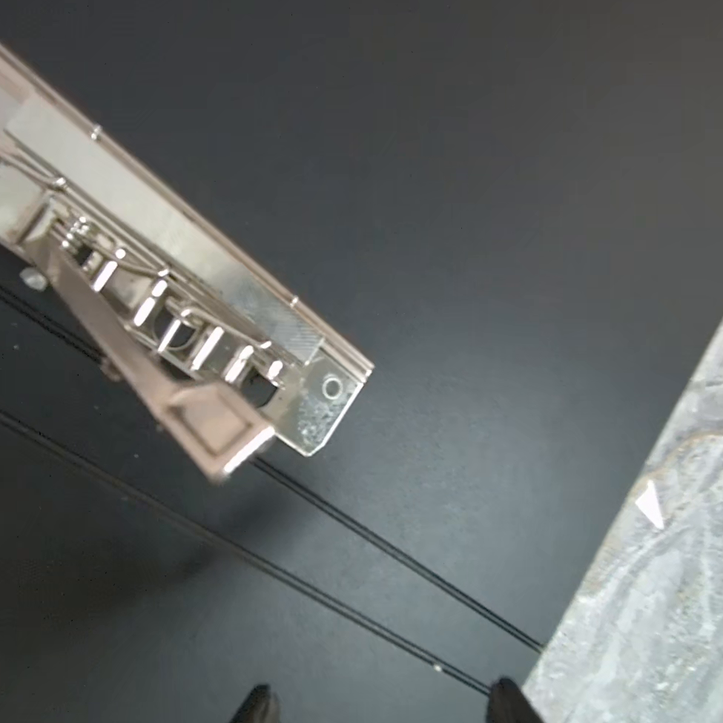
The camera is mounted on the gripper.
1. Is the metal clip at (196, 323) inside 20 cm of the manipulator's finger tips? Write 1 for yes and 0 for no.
1
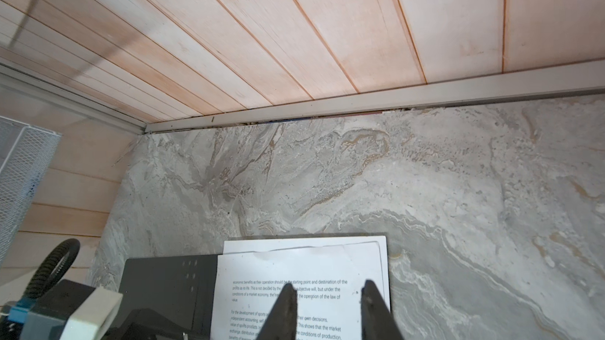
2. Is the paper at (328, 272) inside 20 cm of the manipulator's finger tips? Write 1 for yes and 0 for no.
1
